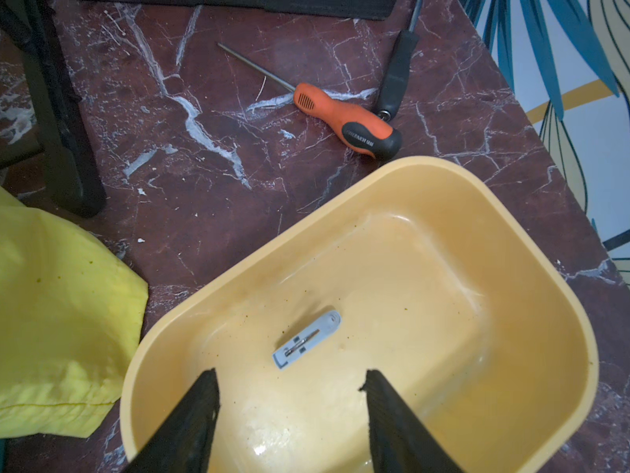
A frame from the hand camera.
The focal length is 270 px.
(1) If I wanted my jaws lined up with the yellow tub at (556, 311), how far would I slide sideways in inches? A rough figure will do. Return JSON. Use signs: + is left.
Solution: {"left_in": -6}
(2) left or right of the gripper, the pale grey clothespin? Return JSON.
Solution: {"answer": "right"}
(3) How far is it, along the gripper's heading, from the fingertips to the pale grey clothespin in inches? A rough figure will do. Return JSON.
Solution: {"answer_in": 3}
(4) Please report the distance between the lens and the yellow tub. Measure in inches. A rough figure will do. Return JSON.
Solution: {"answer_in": 6}
